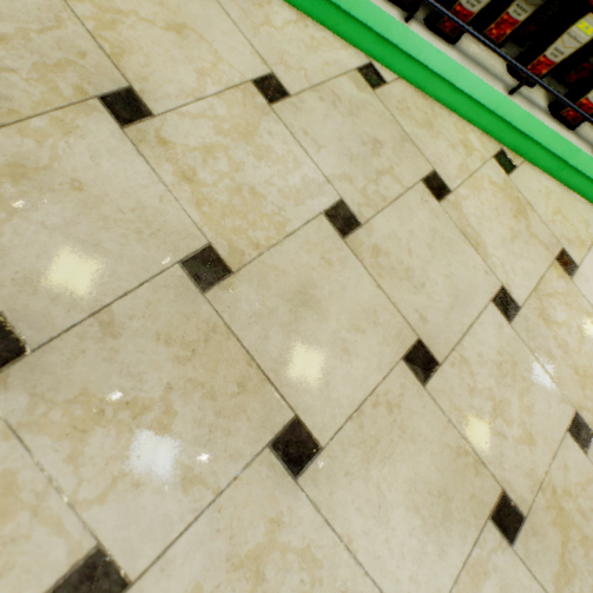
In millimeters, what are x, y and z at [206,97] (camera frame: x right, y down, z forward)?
(-241, -530, 1158)

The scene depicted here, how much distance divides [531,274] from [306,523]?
3.81 feet

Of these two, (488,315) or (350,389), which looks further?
(488,315)

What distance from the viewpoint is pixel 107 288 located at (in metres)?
0.88

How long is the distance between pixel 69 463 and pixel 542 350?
4.53 feet

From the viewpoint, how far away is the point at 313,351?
3.46ft

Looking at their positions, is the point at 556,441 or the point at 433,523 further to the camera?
the point at 556,441

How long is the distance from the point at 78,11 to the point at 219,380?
38.1 inches

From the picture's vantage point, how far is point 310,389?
1.02 meters

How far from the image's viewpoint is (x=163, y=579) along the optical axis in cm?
76

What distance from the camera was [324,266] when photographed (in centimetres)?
116

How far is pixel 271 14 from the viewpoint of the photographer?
1.39 metres

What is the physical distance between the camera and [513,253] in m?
1.56

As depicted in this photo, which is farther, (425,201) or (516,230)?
(516,230)

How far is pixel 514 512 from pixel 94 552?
102 cm

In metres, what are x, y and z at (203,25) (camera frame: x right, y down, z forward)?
(-0.27, -0.77, 1.24)

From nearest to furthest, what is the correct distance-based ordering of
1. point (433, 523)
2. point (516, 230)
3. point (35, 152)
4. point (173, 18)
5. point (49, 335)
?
point (49, 335), point (35, 152), point (433, 523), point (173, 18), point (516, 230)

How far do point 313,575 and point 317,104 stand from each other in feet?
4.05

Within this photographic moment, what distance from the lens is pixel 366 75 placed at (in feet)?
4.98

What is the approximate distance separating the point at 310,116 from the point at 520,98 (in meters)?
0.85

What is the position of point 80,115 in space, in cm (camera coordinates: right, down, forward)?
(-49, -41, 97)

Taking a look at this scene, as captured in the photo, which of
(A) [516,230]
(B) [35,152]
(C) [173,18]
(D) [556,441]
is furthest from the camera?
(A) [516,230]

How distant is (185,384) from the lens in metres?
0.89
